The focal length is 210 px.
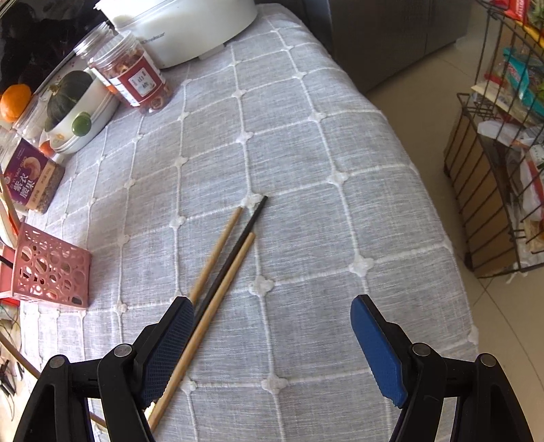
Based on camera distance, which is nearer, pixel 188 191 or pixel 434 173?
pixel 188 191

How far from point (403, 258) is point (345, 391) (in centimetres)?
9.9

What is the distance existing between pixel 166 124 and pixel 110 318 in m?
0.235

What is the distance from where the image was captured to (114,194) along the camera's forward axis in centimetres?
26.0

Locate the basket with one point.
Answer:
(50, 268)

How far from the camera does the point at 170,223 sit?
0.725 feet

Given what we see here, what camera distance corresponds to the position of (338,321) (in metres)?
0.155

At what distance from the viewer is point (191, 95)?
28.3cm

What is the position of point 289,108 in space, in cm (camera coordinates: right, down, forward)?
(1.6, -12.0, 23.1)

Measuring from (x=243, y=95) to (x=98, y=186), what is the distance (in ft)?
0.736

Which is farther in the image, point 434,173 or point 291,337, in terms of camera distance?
point 434,173

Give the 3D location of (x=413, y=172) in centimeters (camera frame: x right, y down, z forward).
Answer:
(11.7, -4.7, 18.2)

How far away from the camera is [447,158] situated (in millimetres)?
430

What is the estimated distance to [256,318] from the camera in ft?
0.562

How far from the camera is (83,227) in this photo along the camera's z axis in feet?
0.848

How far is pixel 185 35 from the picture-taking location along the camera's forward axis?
260 mm

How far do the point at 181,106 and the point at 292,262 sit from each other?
0.245 meters

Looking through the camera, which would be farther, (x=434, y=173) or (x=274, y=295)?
(x=434, y=173)
